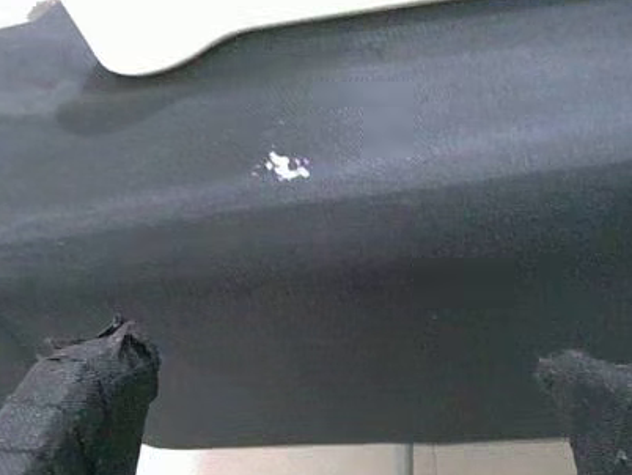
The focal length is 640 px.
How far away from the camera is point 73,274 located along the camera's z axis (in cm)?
17.7

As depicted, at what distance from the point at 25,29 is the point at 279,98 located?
15.2 centimetres

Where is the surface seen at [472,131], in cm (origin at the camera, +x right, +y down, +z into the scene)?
(3.9, -2.6, 16.3)

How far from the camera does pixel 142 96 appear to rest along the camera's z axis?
21.6 cm

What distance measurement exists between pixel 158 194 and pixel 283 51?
0.220ft

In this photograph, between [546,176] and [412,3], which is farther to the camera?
[412,3]

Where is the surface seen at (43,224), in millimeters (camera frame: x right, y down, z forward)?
(-77, -4, 182)

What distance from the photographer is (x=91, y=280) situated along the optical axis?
0.177m

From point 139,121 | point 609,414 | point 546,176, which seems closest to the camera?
point 609,414

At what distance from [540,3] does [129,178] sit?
13.0 cm

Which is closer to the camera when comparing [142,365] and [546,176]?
[142,365]

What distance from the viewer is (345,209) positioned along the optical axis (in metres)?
0.160

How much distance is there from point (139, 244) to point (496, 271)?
93mm

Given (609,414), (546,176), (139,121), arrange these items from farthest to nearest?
(139,121) → (546,176) → (609,414)

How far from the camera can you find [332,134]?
177 mm

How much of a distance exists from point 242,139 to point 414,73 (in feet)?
0.171

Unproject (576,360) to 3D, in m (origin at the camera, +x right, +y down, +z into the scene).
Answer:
(0.040, 0.019, 0.098)

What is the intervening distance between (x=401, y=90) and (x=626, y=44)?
0.194 ft

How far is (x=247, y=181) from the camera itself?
173 mm

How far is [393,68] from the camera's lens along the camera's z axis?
0.624 ft

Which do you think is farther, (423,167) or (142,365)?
(423,167)

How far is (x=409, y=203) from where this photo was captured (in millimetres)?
156

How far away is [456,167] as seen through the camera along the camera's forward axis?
6.15 inches
